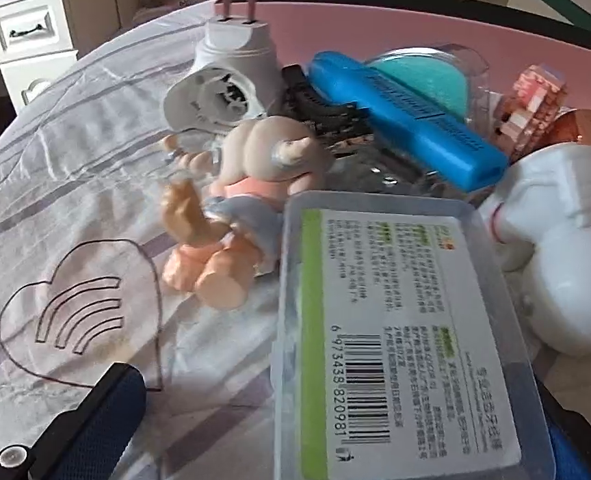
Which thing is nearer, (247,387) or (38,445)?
(38,445)

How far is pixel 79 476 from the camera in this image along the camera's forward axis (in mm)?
70

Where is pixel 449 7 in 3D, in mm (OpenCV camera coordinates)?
(85, -132, 201)

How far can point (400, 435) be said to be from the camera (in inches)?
2.88

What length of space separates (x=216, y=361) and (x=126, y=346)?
0.028 m

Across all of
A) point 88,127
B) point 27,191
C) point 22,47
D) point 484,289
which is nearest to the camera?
point 484,289

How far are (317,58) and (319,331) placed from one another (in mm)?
130

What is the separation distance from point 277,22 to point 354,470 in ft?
0.728

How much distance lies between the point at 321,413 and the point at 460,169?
8.2 centimetres

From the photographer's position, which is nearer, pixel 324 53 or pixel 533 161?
pixel 533 161

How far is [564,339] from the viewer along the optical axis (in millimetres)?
104

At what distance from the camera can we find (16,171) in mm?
174

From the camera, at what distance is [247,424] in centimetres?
10.1

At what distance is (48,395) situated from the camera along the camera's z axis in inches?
4.08

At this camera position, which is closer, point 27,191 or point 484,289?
point 484,289

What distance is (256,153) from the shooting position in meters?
0.134

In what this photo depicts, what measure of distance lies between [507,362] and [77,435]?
9.5cm

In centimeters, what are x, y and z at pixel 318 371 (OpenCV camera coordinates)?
(0.4, 2.7, 8.2)

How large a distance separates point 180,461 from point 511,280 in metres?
0.120

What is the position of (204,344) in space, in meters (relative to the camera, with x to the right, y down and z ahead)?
(-0.026, 0.030, 0.118)

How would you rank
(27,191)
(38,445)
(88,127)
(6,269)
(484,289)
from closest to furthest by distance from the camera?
(38,445) → (484,289) → (6,269) → (27,191) → (88,127)

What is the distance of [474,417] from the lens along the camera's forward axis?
0.246 ft

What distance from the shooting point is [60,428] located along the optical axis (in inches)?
2.93
